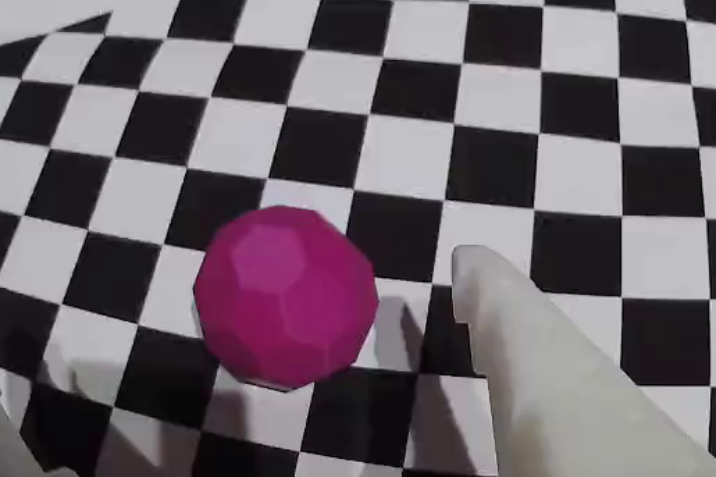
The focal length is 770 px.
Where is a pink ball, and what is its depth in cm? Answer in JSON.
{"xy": [285, 292], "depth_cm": 12.3}
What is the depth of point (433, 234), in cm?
16.1
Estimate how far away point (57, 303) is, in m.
0.154
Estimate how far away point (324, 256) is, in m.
0.128
